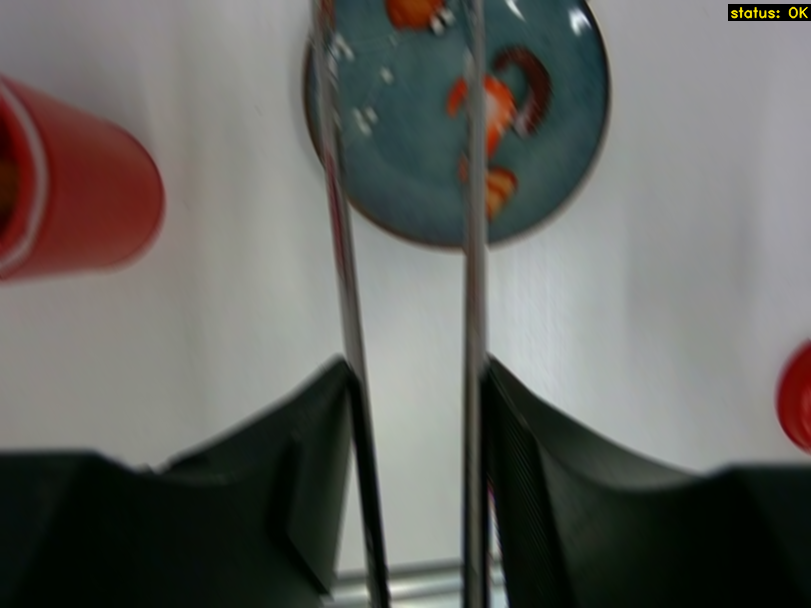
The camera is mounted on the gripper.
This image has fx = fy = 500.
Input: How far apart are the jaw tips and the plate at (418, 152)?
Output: 240 mm
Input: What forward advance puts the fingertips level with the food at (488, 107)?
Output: 248 mm
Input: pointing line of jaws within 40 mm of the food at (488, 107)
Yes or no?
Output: no
